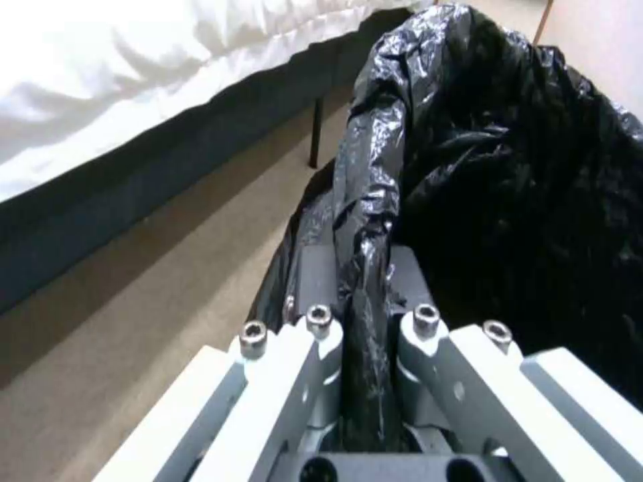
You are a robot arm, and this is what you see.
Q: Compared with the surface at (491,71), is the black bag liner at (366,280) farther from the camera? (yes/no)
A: no
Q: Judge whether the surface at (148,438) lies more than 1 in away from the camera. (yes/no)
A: yes
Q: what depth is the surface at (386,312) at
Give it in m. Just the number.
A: 0.096
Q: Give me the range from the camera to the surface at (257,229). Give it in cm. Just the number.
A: 80.7
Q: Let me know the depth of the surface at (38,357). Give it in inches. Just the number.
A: 20.3
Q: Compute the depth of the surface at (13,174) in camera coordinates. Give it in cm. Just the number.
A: 27.2
